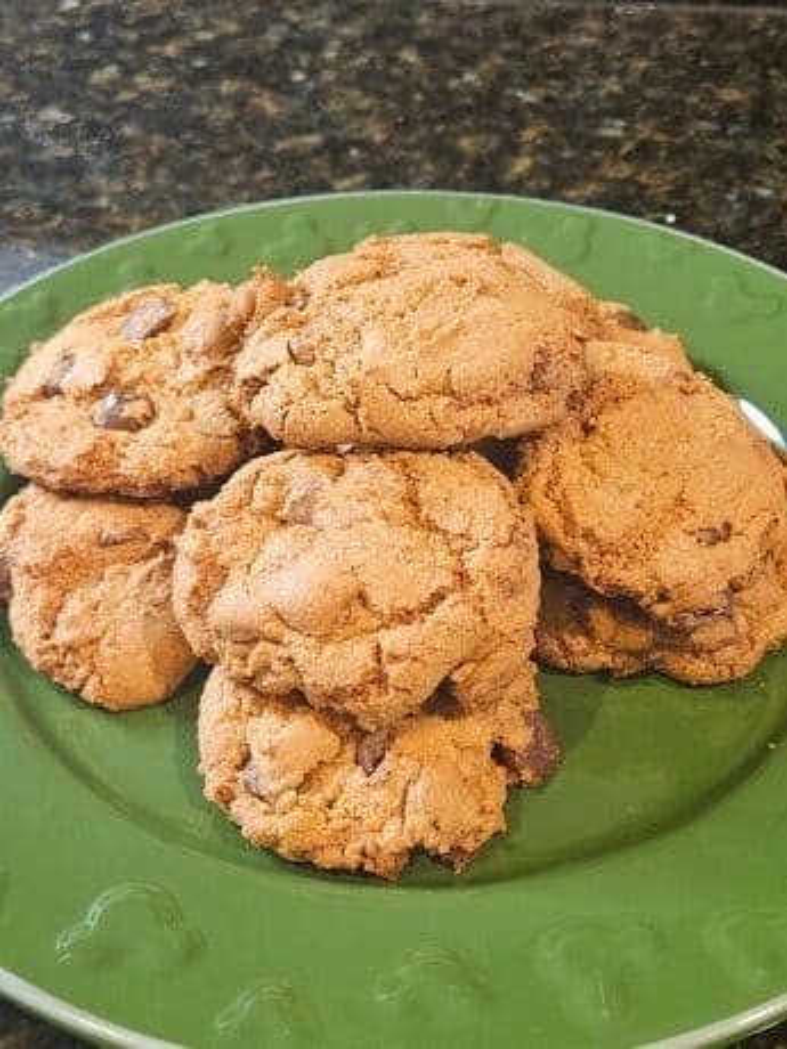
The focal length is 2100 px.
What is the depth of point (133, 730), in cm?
47.6
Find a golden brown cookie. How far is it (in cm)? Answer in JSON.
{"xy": [363, 580], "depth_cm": 43.7}
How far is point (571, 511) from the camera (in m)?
0.46
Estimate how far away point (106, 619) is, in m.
0.48
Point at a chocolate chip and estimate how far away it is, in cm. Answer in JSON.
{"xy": [532, 751], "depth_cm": 45.7}
